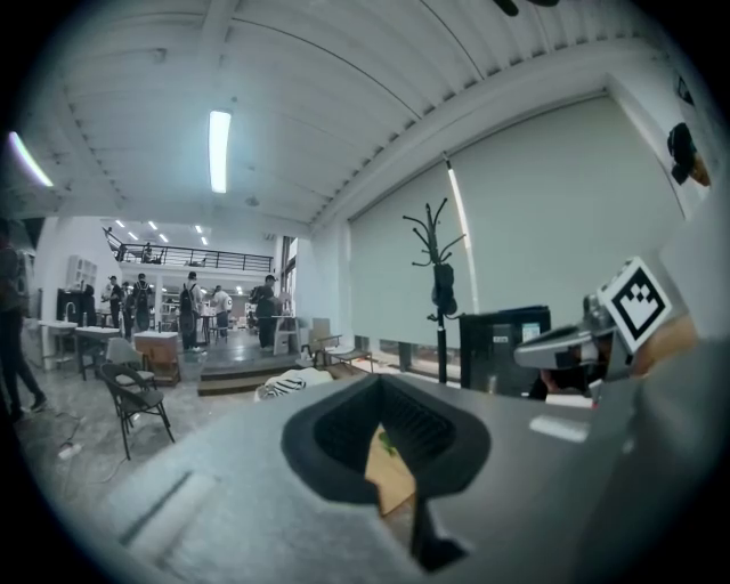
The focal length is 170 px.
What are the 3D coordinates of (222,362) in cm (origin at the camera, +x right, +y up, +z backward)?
(-246.1, -125.1, -220.4)

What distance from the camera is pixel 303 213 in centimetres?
284.5

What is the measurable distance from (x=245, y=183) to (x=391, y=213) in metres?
2.023

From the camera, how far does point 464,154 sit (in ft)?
4.014

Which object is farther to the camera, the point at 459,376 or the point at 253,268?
the point at 253,268

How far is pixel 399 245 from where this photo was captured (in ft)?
5.972

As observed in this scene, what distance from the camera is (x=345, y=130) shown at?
1.360 m

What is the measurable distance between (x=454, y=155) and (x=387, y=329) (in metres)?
1.933

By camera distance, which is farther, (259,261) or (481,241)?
(259,261)

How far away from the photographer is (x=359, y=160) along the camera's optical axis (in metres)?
1.792

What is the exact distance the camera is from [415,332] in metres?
1.624

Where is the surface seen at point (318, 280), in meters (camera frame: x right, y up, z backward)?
(-0.922, 0.125, -2.957)

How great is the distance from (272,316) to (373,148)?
323.7 cm

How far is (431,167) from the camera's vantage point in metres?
1.497

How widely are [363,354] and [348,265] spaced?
1.410m

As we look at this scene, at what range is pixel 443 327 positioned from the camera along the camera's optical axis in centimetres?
89.5

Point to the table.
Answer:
[390,478]

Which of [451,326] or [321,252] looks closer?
[451,326]
